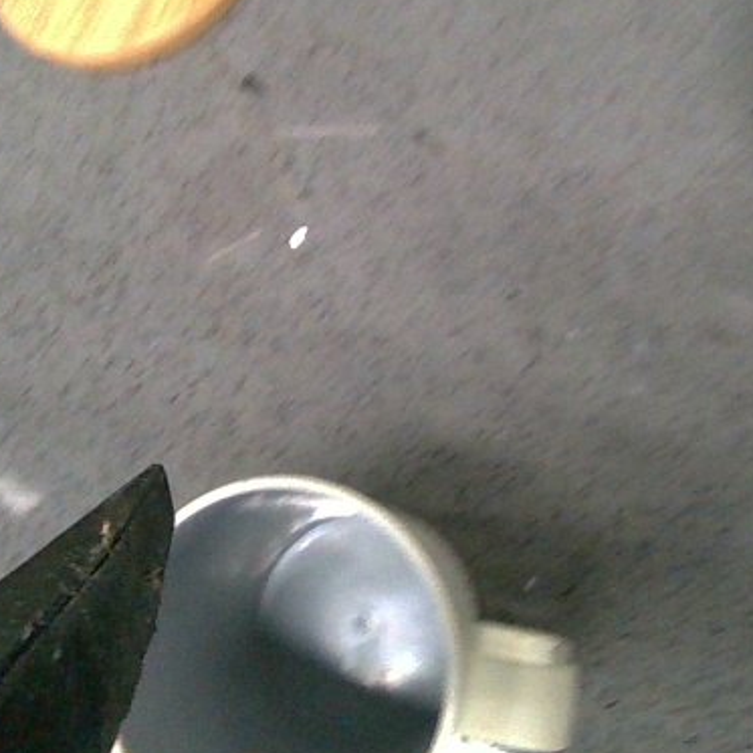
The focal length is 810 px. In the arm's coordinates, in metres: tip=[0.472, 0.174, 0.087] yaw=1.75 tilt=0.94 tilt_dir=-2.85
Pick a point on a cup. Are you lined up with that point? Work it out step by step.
Cup: at (321, 651)
Going straight down, the gripper lands at: (518, 591)
Error right in the picture ≈ -0.063 m
Error up in the picture ≈ -0.019 m
Picture right, in the arm's axes = (cos(yaw), sin(yaw)) = (cos(1.75), sin(1.75)) = (-0.178, 0.984)
Picture up, in the arm's axes = (-sin(yaw), cos(yaw)) = (-0.984, -0.178)
Move = error right × picture right + error up × picture up = -0.063 × (-0.178, 0.984) + (-0.019) × (-0.984, -0.178) = (0.030, -0.059) m
Target = tip + move = (0.472, 0.174) + (0.030, -0.059) = (0.502, 0.115) m
Length of the move = √(0.030² + (-0.059)²) = 0.066 m
Lined up (within 0.02 m)? 0.066 ≥ 0.02, so no
